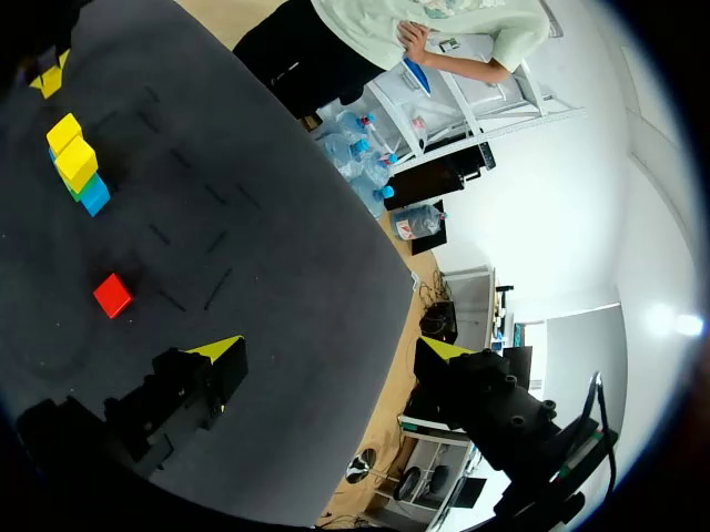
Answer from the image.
Is the surface at (235, 307) nearer to the camera than the surface at (438, 183), or the other way round?
the surface at (235, 307)
Tell me the distance from the camera to the surface at (335, 335). I need it in centimetres.
about 35.7 cm
depth from camera for the surface at (293, 225)
I need it in centimetres.
about 33.2 cm
How far would I have to move to get from the surface at (335, 335) to the surface at (293, 225) in a straight line (centimetres)?
about 18.1 cm
What's the distance from my viewpoint to the surface at (421, 440) (centimetres)?
about 153.4 cm
